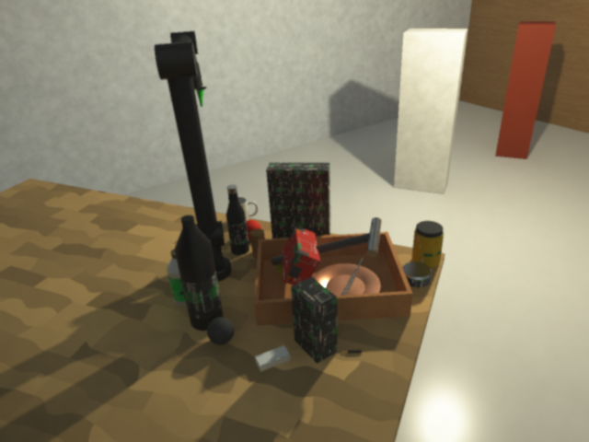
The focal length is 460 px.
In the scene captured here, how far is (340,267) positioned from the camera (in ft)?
4.466

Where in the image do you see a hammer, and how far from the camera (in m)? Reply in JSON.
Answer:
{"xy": [349, 242], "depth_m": 1.188}

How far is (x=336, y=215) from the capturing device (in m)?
2.943

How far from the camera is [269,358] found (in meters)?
1.068

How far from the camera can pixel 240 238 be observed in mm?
1450

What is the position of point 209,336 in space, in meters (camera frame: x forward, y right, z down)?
(1.115, -0.207, 0.280)

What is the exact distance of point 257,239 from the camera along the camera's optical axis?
1422 millimetres

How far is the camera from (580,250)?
2.477 meters

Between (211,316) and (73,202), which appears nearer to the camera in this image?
(211,316)

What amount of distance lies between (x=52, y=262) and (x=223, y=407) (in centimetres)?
86.0

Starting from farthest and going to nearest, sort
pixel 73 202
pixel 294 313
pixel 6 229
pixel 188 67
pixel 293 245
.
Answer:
pixel 73 202 → pixel 6 229 → pixel 293 245 → pixel 294 313 → pixel 188 67

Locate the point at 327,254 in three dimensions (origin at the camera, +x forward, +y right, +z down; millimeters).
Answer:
(1439, 102, 105)

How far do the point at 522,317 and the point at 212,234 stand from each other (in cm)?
152.3

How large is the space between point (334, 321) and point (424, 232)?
0.435m

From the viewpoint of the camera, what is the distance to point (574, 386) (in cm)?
173.2

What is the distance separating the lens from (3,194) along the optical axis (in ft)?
6.486

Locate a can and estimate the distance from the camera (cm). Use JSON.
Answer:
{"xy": [417, 273], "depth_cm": 129.0}

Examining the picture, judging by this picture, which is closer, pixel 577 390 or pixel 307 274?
pixel 307 274

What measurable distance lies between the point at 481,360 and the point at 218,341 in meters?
1.238

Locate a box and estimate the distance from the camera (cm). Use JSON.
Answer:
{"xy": [315, 319], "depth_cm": 100.3}
